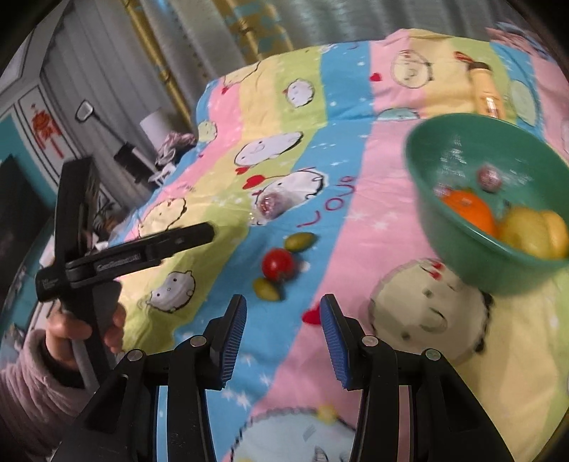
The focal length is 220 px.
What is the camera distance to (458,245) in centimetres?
11.2

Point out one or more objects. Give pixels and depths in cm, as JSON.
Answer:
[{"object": "small red tomato", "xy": [277, 265], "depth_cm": 19.7}, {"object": "green plastic bowl", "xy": [459, 231], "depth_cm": 10.3}]

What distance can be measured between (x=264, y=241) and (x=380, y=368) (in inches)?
8.21

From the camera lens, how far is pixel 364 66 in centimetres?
34.3

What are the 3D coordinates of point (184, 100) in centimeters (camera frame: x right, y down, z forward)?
(-53.1, -77.2, 90.9)

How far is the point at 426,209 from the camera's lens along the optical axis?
5.47 inches

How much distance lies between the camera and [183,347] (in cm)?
7.0

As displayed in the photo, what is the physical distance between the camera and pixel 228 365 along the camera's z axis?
7.3 centimetres

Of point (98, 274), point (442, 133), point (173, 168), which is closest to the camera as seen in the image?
point (98, 274)

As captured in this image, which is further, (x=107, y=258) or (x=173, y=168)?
(x=173, y=168)

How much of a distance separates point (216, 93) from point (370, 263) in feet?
2.22

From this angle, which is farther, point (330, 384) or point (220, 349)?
point (330, 384)

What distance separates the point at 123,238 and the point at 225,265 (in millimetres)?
385

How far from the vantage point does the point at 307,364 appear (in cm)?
14.4

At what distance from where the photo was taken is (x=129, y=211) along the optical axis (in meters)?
2.02

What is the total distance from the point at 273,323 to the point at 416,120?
44.3 centimetres

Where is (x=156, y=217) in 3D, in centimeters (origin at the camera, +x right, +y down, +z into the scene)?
(-28.7, -5.8, 44.0)

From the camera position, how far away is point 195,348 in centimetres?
7.0
